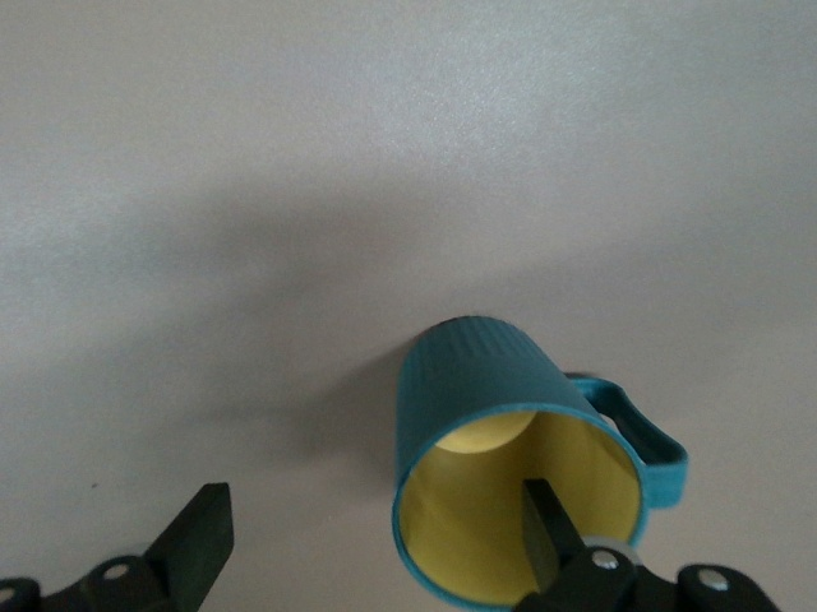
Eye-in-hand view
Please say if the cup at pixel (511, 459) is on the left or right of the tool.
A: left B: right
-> B
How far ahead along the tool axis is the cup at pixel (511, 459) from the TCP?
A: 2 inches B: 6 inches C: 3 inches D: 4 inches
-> C
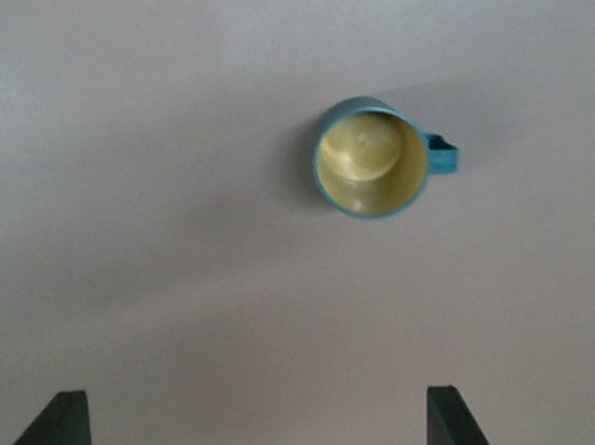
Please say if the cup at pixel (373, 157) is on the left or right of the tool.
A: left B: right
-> B
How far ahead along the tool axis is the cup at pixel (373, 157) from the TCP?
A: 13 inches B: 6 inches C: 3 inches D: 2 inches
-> A
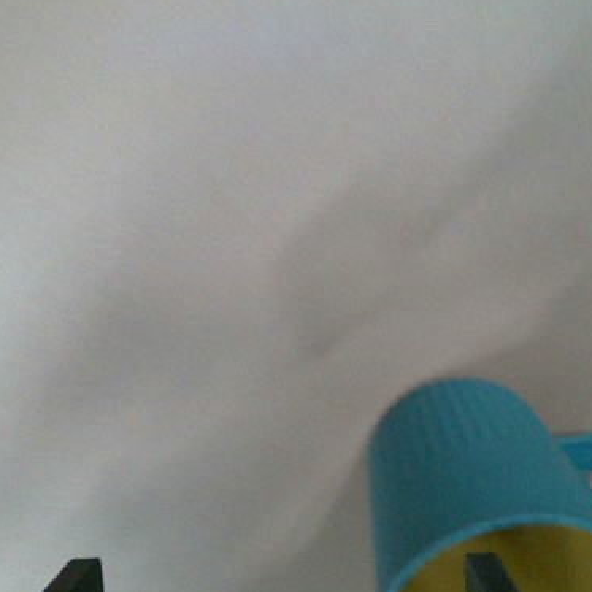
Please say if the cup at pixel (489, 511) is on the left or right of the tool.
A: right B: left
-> A
